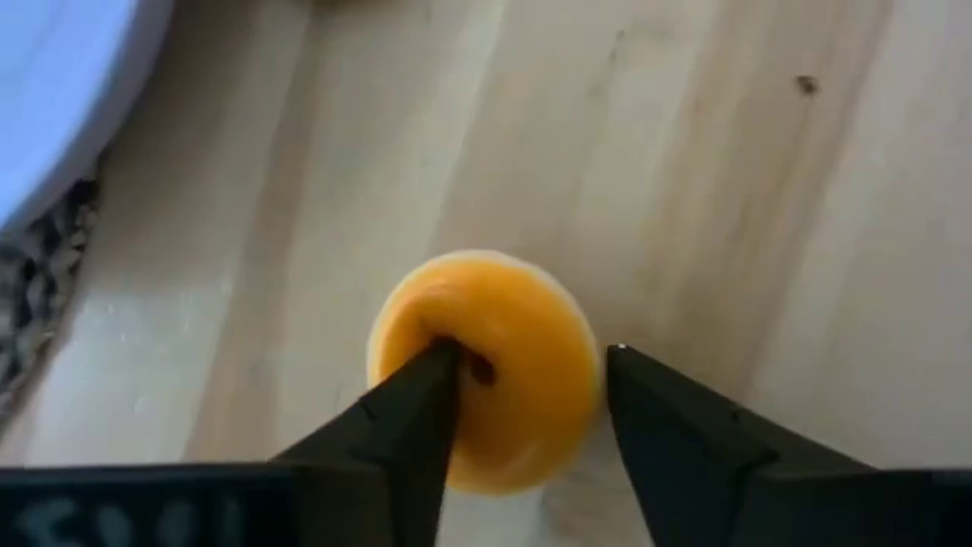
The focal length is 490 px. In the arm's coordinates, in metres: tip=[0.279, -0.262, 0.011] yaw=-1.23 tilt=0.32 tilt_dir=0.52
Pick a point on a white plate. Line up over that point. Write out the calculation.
White plate: at (79, 44)
Where the gripper would land: (536, 366)
Gap right in the image: about -0.095 m
Gap up in the image: about 0.070 m
Image right, in the arm's axes = (cos(yaw), sin(yaw)) = (cos(-1.23), sin(-1.23)) = (0.334, -0.942)
Image up, in the arm's axes = (-sin(yaw), cos(yaw)) = (0.942, 0.334)
Move = gap right * image right + gap up * image up = -0.095 * (0.334, -0.942) + 0.070 * (0.942, 0.334) = (0.034, 0.113) m
Target = tip + move = (0.279, -0.262) + (0.034, 0.113) = (0.313, -0.149) m
Distance to move = sqrt(0.034^2 + 0.113^2) = 0.118 m
Lined up already (within 0.02 m)? 0.118 >= 0.02, so no
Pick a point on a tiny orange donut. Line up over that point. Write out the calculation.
Tiny orange donut: at (477, 297)
Where the gripper would land: (536, 366)
Gap right in the image: about -0.011 m
Gap up in the image: about 0.017 m
Image right, in the arm's axes = (cos(yaw), sin(yaw)) = (cos(-1.23), sin(-1.23)) = (0.334, -0.942)
Image up, in the arm's axes = (-sin(yaw), cos(yaw)) = (0.942, 0.334)
Move = gap right * image right + gap up * image up = -0.011 * (0.334, -0.942) + 0.017 * (0.942, 0.334) = (0.012, 0.016) m
Target = tip + move = (0.279, -0.262) + (0.012, 0.016) = (0.291, -0.246) m
Distance to move = sqrt(0.012^2 + 0.016^2) = 0.02000 m
Lined up already (within 0.02 m)? 0.02000 >= 0.02, so no
